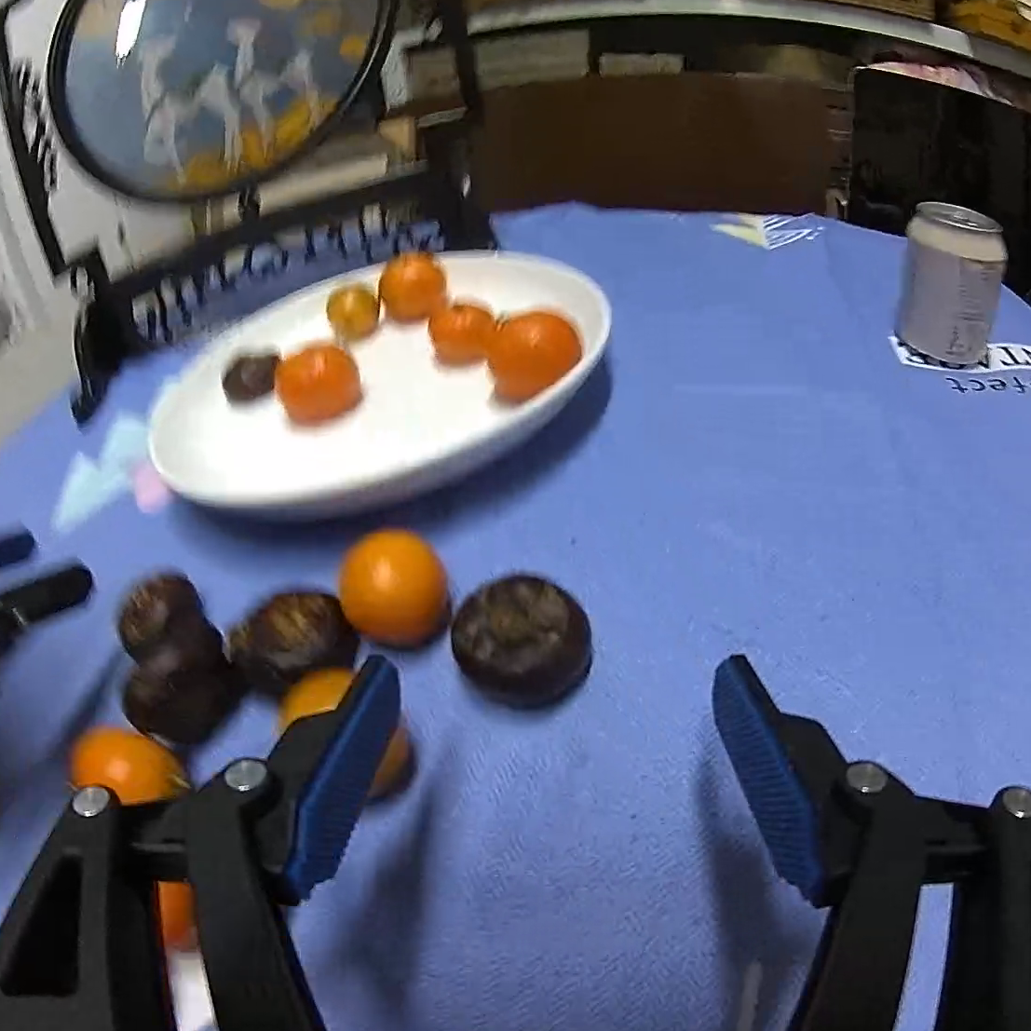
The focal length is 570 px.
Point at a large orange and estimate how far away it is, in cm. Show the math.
Pixel: (535, 349)
Edge pixels: (492, 373), (575, 327)
Apparent size = √((575 − 492)² + (373 − 327)²) = 95 px
Physical size ≈ 4.3 cm
Distance = focal length × physical size ÷ apparent size = 570 × 4.3 ÷ 95 = 25.8 cm
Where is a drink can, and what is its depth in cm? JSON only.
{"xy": [955, 248], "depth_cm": 23.2}
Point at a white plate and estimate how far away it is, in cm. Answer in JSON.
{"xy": [427, 425], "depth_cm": 26.7}
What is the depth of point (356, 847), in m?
0.134
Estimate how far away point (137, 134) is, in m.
0.290
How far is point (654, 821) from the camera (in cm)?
13.4
